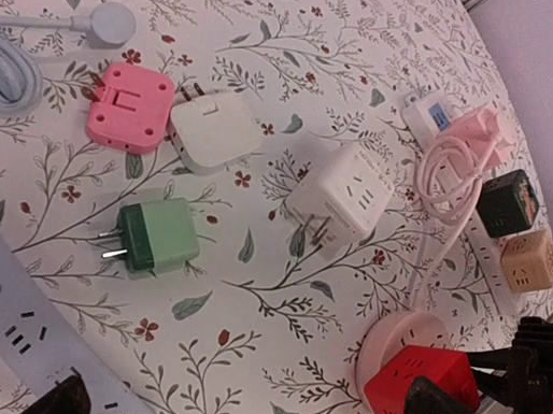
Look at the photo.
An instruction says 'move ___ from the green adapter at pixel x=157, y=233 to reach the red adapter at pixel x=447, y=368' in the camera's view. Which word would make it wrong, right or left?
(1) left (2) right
(1) left
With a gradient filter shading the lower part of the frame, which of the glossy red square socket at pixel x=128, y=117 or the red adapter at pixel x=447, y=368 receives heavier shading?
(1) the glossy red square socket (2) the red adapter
(2) the red adapter
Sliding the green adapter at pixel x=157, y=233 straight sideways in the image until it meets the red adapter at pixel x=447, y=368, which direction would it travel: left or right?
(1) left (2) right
(2) right
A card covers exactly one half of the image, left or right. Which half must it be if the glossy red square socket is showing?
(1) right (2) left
(1) right
